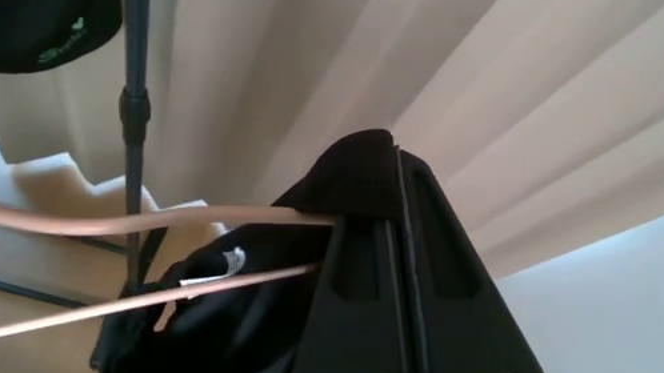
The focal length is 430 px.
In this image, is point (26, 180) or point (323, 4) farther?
point (26, 180)

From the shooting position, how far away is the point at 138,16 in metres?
0.386

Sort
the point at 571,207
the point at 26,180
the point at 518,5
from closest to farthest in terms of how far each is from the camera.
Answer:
the point at 518,5, the point at 571,207, the point at 26,180

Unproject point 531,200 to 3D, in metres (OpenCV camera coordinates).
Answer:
(0.381, 0.026, 0.803)

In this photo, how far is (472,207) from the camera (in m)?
0.874

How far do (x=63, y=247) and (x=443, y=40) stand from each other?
1.005 metres

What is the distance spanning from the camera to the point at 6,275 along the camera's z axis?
1.006 m

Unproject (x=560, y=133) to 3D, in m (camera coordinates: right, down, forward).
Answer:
(0.363, -0.084, 0.663)

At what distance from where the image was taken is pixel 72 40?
70.5 cm

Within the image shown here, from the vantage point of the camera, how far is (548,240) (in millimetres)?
886

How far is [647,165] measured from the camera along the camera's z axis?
664 mm

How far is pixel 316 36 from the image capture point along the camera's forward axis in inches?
26.23

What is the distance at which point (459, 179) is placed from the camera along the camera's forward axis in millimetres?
817

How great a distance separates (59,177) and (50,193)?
49 millimetres

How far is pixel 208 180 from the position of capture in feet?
3.812

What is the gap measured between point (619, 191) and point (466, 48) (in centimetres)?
39.5

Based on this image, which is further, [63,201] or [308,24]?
[63,201]

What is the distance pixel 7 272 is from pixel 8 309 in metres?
0.085

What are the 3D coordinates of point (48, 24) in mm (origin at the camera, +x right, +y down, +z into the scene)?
(-418, -240, 650)

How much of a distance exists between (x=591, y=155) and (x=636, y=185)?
0.116 meters

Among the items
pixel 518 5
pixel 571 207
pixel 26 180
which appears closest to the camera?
pixel 518 5

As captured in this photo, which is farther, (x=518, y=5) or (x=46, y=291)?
(x=46, y=291)

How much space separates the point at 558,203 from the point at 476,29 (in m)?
0.394
